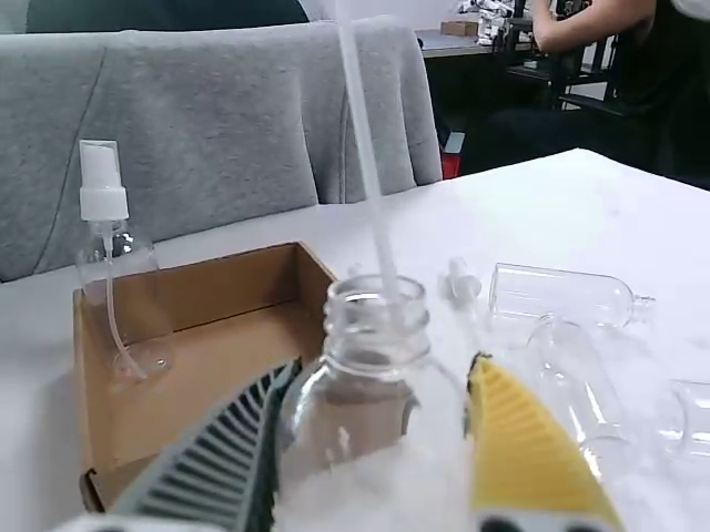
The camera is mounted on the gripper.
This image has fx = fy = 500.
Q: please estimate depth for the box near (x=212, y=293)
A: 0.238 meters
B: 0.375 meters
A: B
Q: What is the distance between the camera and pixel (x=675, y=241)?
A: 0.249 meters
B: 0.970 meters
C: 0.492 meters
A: C
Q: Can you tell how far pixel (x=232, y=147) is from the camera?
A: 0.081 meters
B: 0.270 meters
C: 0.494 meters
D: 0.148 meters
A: C
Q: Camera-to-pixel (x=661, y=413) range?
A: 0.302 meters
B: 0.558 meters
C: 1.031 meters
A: A
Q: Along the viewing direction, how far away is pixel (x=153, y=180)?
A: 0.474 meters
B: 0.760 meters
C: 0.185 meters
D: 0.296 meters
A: A
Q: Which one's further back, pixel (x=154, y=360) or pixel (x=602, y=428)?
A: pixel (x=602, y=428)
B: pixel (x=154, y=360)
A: B
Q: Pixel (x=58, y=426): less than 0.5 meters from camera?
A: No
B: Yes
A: B
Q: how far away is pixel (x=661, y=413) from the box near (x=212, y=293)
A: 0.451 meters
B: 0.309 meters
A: B
